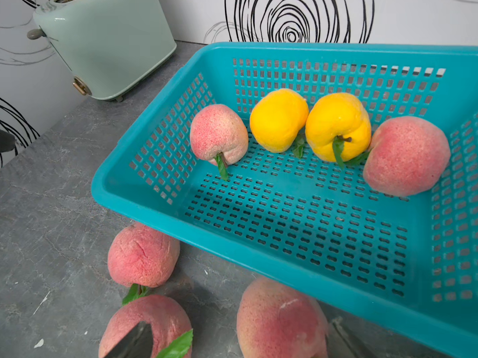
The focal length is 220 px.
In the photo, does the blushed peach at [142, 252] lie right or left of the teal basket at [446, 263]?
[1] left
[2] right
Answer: 1
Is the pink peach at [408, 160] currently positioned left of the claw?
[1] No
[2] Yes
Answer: 1
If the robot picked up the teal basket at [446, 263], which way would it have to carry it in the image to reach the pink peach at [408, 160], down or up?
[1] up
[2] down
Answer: 1
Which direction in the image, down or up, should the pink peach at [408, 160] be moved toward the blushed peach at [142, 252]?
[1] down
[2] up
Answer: 1
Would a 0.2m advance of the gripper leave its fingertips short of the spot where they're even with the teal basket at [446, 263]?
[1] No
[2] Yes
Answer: 1
